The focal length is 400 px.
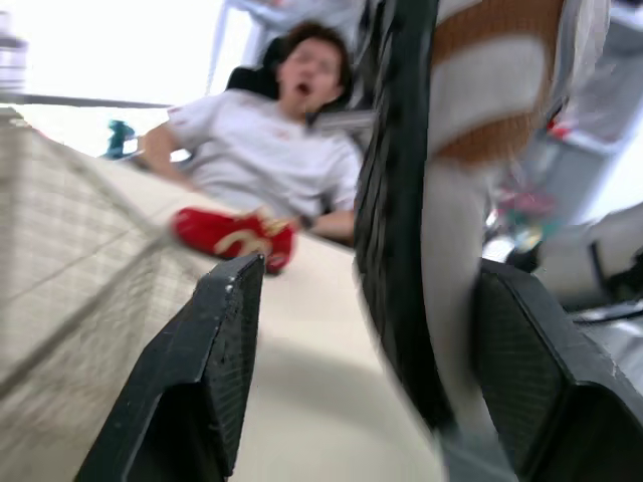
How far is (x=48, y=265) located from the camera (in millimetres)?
381

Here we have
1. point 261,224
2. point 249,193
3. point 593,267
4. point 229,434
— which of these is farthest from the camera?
point 249,193

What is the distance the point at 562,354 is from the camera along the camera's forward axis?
0.06m

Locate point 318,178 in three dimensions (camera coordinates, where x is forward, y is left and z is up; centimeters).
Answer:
(105.1, 1.4, 16.4)

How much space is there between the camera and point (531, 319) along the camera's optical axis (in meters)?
0.07

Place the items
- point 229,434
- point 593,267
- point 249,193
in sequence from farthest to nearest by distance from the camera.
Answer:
point 249,193 → point 593,267 → point 229,434

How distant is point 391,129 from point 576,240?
0.29 meters

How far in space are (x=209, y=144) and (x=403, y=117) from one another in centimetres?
104.1

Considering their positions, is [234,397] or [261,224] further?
[261,224]

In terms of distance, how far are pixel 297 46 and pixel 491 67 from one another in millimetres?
1030

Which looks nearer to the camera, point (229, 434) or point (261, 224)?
point (229, 434)

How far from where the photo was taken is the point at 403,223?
0.08 metres

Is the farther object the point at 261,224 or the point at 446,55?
the point at 261,224

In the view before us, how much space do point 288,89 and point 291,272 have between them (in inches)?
24.50

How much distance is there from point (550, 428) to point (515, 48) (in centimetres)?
6.7

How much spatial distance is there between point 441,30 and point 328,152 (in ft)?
3.35

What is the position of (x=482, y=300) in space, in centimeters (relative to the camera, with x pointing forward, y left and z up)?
(7.8, -3.1, -1.2)

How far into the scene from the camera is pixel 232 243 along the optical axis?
0.52 meters

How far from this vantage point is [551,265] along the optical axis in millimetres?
311

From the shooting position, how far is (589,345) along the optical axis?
0.205 ft

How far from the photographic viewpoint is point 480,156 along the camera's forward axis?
0.253 feet

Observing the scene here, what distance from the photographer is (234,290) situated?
0.07 meters

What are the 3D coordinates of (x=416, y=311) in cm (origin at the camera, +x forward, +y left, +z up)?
(8.0, -1.9, -1.5)
